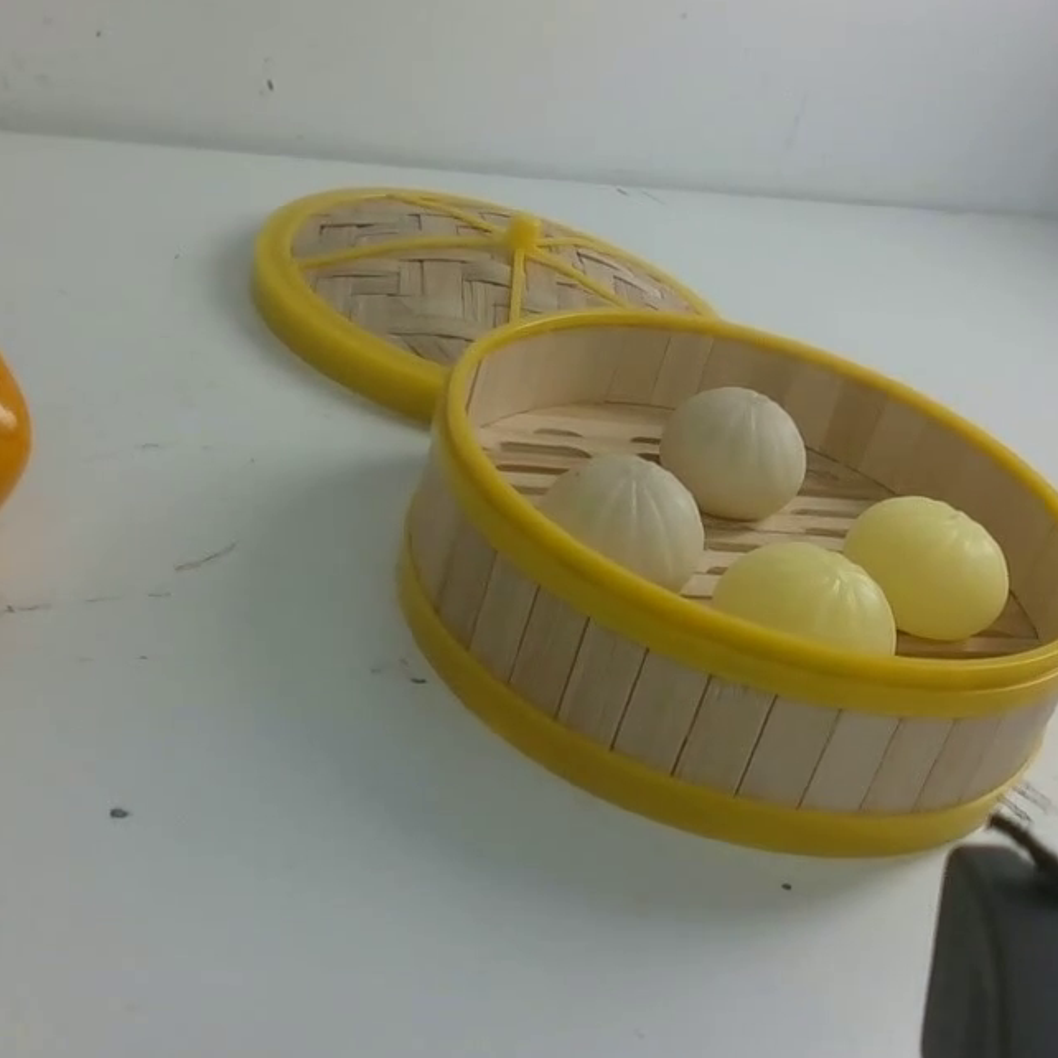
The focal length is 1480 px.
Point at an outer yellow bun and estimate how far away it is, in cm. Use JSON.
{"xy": [920, 547], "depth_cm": 48.2}
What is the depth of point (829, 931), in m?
0.404
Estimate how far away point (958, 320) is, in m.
0.881
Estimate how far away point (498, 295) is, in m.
0.633
